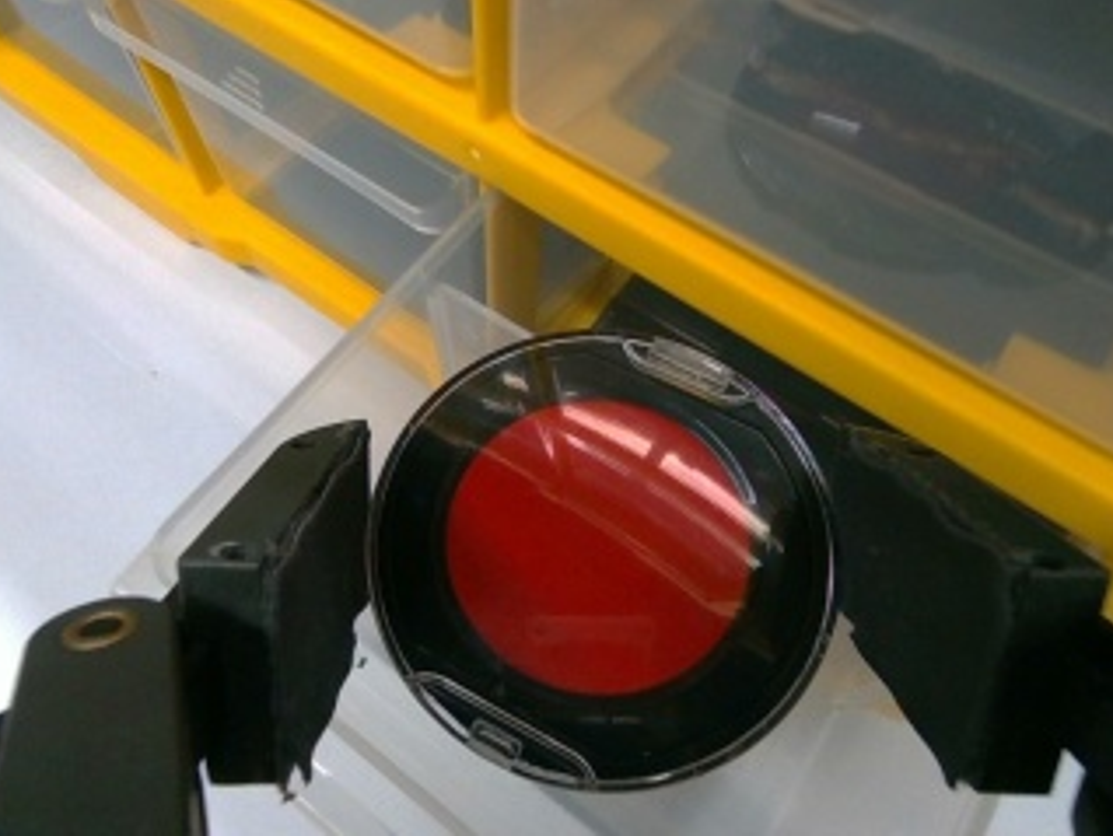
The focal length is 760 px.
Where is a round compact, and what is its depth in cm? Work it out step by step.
Location: (603, 540)
Edge pixels: (372, 572), (830, 550)
Apparent size = sqrt((830 - 372)^2 + (572 - 550)^2) = 459 px
Actual size: about 5.0 cm
Depth = focal length * actual size / apparent size = 760 * 5.0 / 459 = 8.3 cm
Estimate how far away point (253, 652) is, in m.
0.07
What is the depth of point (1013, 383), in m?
0.11
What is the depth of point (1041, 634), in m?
0.07
